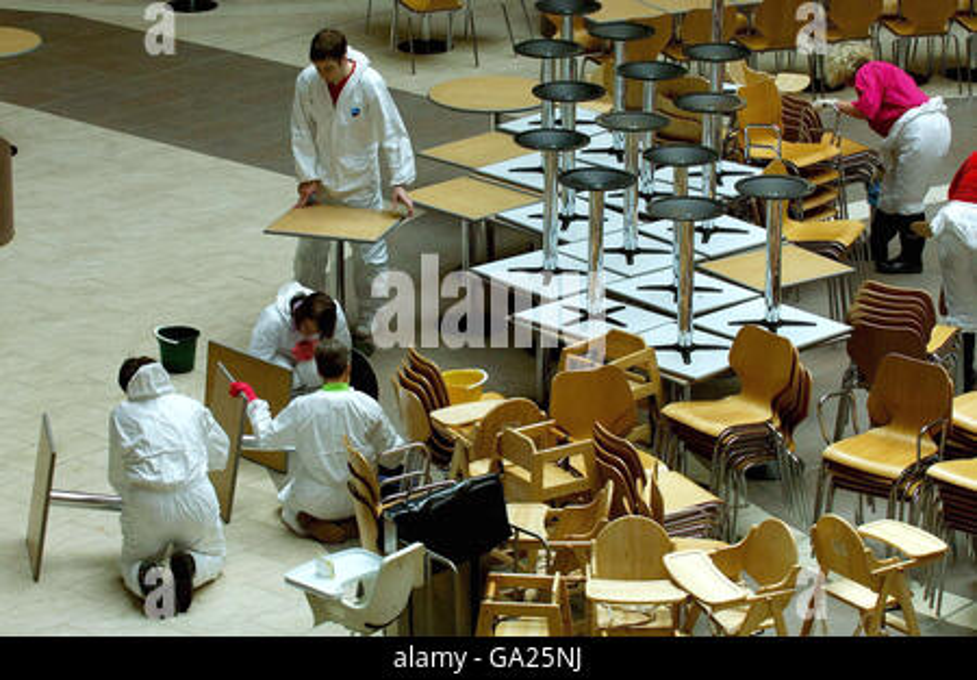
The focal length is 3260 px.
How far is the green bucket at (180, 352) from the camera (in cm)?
1870.7
